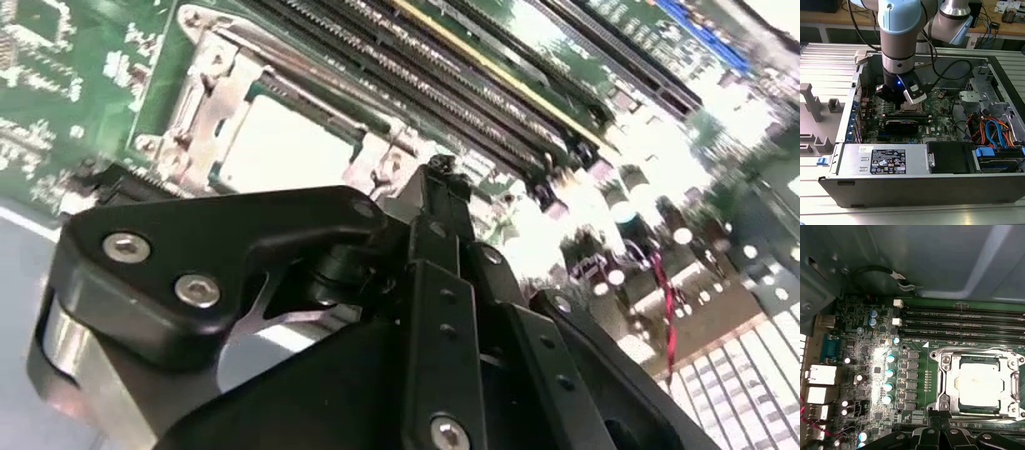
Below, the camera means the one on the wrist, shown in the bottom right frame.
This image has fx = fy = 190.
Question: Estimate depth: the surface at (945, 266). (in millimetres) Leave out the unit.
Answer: 154

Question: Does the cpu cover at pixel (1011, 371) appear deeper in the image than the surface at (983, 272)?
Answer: yes

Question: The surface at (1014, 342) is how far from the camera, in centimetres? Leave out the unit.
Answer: 19

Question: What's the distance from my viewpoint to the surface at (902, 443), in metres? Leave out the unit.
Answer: 0.10

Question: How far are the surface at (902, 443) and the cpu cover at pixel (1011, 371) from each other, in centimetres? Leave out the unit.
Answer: 14

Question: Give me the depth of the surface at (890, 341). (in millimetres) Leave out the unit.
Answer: 202

